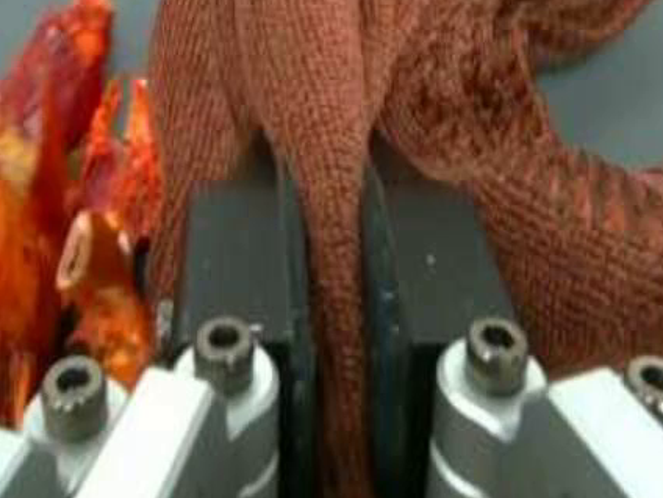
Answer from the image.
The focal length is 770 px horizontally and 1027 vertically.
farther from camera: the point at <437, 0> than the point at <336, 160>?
yep
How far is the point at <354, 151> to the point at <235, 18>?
3 cm
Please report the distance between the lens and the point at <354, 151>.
11 cm
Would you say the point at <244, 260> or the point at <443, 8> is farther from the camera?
the point at <443, 8>
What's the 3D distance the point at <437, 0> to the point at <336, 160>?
4 cm
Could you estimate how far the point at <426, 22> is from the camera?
14 cm
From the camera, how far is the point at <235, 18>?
13 cm
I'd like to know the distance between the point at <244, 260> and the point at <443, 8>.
6 cm
